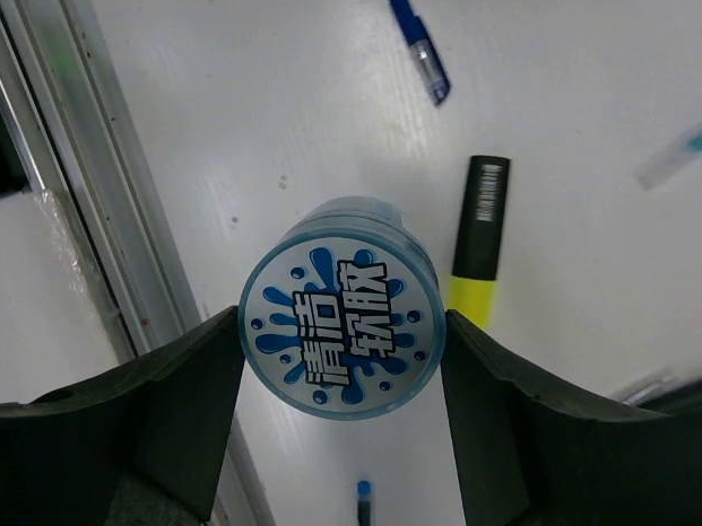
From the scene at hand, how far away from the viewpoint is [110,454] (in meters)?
0.069

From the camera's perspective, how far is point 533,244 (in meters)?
0.272

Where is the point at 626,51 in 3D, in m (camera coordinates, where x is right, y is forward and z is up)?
(0.157, 0.246, 0.121)

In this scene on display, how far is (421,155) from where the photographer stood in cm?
26.9

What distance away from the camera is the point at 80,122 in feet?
0.947

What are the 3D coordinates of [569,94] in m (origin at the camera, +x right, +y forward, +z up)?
(0.127, 0.254, 0.099)

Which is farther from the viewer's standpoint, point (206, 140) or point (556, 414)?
point (206, 140)

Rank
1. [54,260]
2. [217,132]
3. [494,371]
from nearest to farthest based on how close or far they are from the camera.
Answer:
[494,371] → [217,132] → [54,260]

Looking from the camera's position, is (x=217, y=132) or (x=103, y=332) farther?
(x=103, y=332)

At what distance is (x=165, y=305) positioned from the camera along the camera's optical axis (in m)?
0.310

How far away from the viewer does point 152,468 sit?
8.2cm

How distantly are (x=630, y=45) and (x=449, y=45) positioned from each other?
0.334 ft

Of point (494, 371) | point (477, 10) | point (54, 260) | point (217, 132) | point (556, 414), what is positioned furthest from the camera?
point (54, 260)

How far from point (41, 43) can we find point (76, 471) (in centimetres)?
32.1

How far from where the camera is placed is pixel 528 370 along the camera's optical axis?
0.299ft

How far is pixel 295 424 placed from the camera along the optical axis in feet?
1.026

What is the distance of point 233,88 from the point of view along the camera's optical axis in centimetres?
27.4

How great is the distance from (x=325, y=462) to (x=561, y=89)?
0.288 metres

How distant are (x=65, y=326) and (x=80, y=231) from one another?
6.8cm

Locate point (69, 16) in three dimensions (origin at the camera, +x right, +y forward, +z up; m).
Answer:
(-0.176, 0.278, 0.155)

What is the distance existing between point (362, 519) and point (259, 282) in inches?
10.36

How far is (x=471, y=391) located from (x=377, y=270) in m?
0.042

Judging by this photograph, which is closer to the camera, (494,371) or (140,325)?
(494,371)
